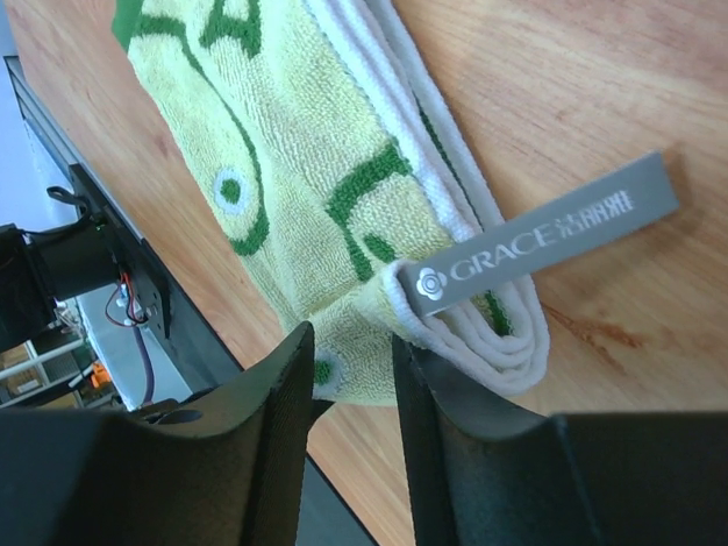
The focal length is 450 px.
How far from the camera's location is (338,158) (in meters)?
0.13

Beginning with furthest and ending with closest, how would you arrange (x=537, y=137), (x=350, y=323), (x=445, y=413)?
(x=350, y=323) > (x=537, y=137) > (x=445, y=413)

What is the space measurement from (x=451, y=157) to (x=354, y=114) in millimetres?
29

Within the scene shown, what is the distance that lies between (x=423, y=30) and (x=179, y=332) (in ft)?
1.10

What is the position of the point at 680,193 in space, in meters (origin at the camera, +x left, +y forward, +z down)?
(-0.062, 0.088, -0.016)

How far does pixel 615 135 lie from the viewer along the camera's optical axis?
0.09 m

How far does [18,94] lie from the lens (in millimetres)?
548

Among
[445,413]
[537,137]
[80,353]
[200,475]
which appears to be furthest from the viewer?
[80,353]

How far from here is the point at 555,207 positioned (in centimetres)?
9.3

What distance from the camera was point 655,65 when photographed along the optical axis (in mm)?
84

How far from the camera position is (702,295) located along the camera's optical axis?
92 millimetres

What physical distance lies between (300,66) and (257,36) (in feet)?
0.07

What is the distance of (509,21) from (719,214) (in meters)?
0.06

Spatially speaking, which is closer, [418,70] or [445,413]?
[445,413]

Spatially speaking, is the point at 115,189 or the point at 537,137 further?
the point at 115,189

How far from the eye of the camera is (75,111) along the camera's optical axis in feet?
1.28

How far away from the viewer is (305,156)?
137mm

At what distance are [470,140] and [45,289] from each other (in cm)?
38.6

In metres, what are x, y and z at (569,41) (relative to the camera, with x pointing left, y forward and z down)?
(-0.043, 0.093, -0.048)

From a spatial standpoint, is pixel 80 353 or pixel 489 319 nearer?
pixel 489 319

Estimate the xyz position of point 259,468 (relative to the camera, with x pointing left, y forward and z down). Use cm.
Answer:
(1.5, 6.5, 2.8)

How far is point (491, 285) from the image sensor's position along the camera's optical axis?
4.08 inches

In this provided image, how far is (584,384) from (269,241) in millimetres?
116
